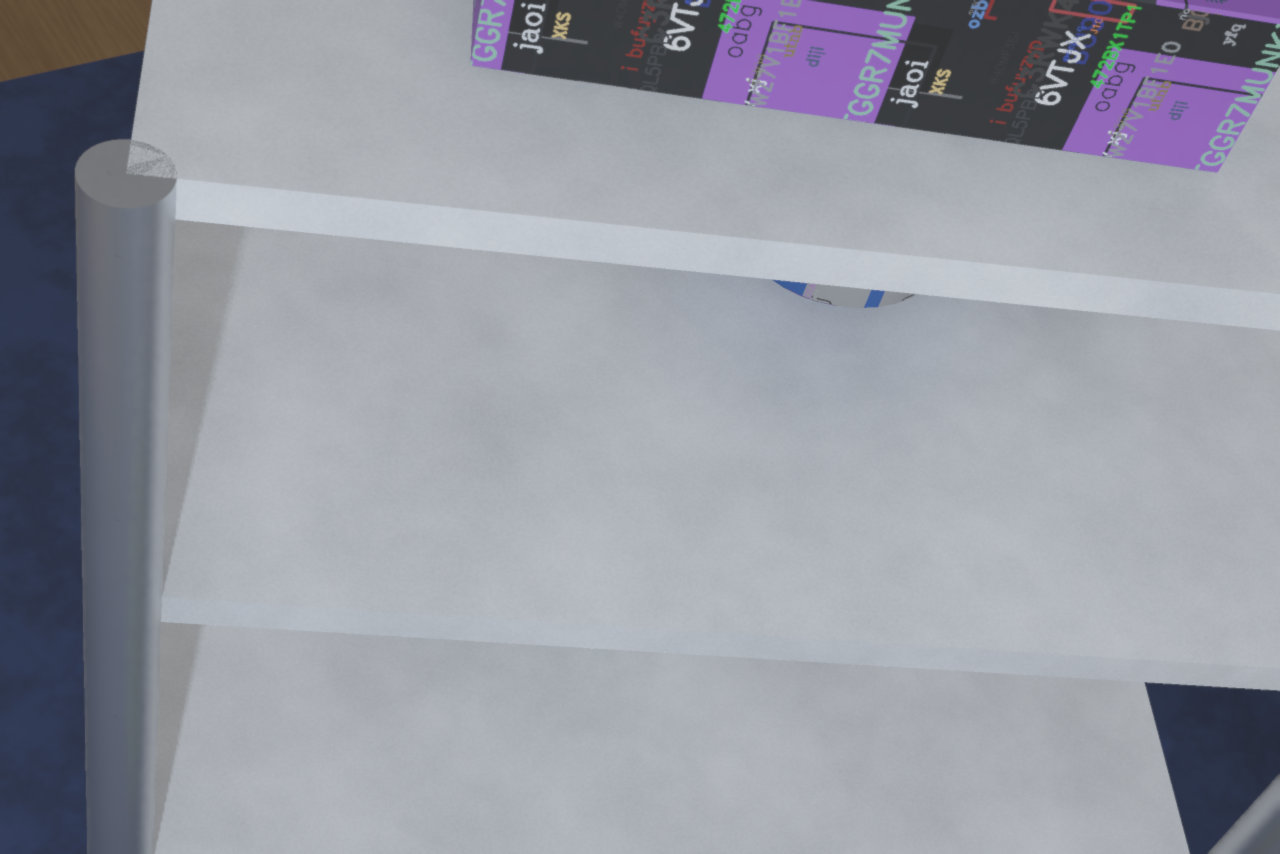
Does the gap between the lens and the surface at (1032, 438) exceed 100 cm?

Nope.

Is distance camera to the surface at (632, 537) smaller than 90 cm?

Yep.

How far from the camera would you say the surface at (961, 357) is? Roughly is fine.

About 62 cm from the camera.

Tell me the distance from the viewpoint to the surface at (75, 808). Roughly is fine.

Its depth is about 79 cm.

distance camera the surface at (1184, 143)
Roughly is fine.

Looks like 45 cm.

